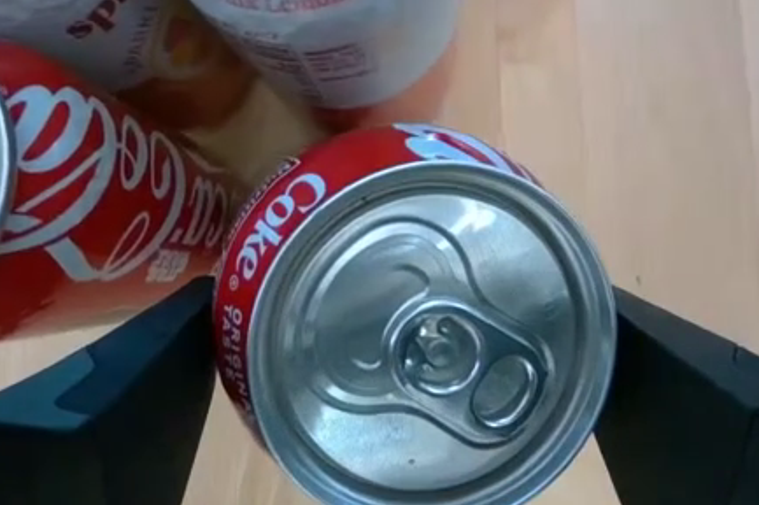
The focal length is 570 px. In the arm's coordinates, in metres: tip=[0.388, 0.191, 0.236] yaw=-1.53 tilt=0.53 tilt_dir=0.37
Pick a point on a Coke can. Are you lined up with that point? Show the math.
Coke can: pixel (418, 328)
Spot straight below the gripper: (378, 301)
Gap right in the image: about 0.009 m
Gap up in the image: about -0.003 m
Image right, in the arm's axes = (cos(yaw), sin(yaw)) = (cos(-1.53), sin(-1.53)) = (0.041, -0.999)
Image up, in the arm's axes = (-sin(yaw), cos(yaw)) = (0.999, 0.041)
Move = gap right * image right + gap up * image up = 0.009 * (0.041, -0.999) + (-0.003) * (0.999, 0.041) = (-0.003, -0.009) m
Goal = tip + move = (0.388, 0.191) + (-0.003, -0.009) = (0.385, 0.182) m
Length of the move = sqrt((-0.003)^2 + (-0.009)^2) = 0.009 m
Lined up (within 0.02 m)? 0.009 < 0.02, so yes
